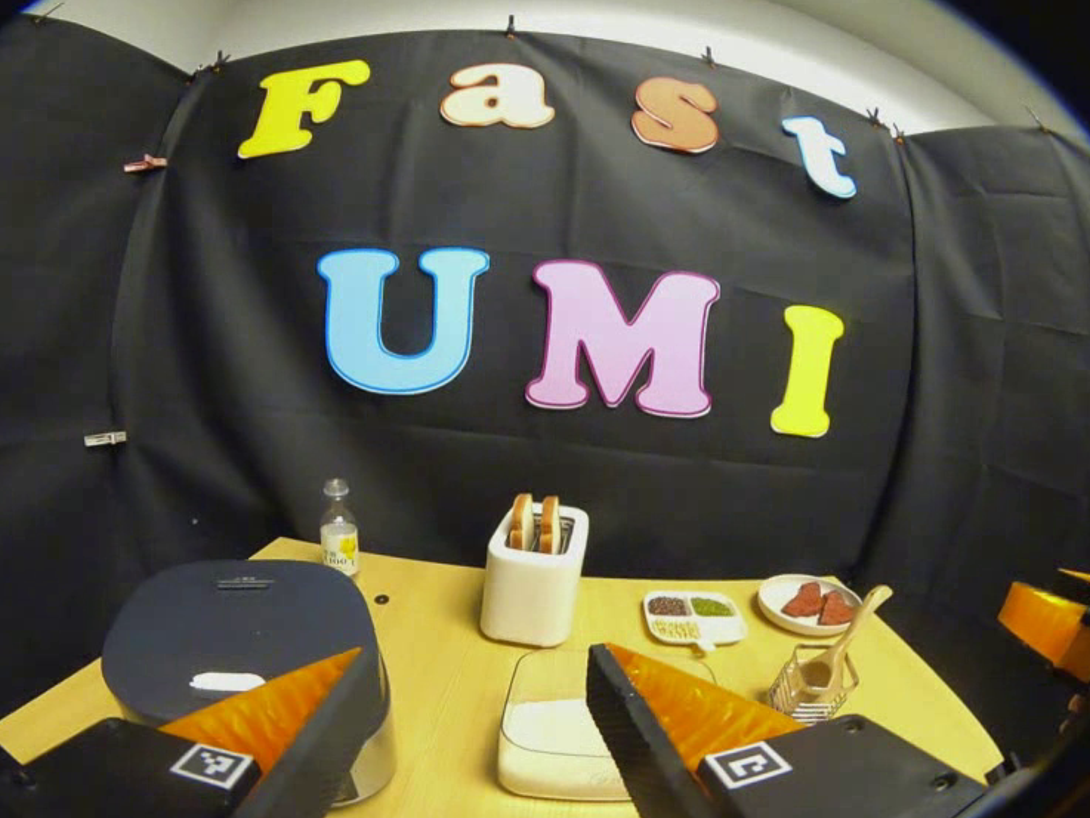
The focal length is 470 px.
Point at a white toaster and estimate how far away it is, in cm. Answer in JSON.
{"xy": [533, 580], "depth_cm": 56.4}
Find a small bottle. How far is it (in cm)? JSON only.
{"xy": [339, 528], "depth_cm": 72.6}
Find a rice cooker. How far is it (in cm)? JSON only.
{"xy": [246, 658], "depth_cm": 27.6}
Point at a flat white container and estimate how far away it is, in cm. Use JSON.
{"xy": [559, 731], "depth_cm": 38.6}
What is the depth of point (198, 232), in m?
0.808
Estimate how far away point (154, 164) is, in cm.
74.6
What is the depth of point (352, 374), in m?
0.862
